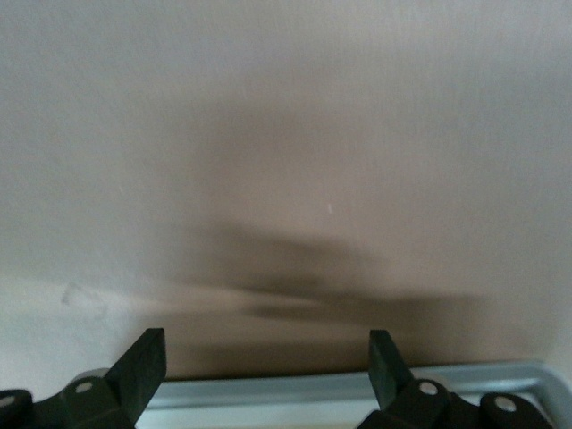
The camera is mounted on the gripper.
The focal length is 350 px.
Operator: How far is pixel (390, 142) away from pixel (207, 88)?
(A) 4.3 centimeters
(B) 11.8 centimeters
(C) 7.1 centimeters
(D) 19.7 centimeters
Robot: C
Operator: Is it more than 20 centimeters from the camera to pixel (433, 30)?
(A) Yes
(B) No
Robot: B
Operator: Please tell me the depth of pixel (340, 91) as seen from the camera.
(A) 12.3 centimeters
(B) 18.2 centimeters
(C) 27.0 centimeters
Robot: A
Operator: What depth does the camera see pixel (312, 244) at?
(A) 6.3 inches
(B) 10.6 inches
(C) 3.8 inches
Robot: A
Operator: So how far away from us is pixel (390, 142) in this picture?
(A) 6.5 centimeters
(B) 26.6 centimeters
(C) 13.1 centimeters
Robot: C
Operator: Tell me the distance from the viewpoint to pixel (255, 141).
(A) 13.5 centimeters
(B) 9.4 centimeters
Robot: A
